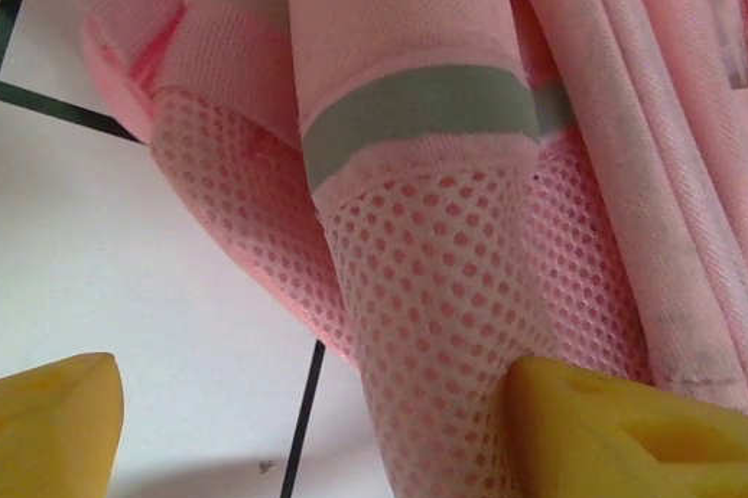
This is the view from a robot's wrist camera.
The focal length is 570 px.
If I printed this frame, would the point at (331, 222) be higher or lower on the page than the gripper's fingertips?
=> Higher.
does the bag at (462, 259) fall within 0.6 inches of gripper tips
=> No.
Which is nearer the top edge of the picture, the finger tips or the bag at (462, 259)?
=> The bag at (462, 259).
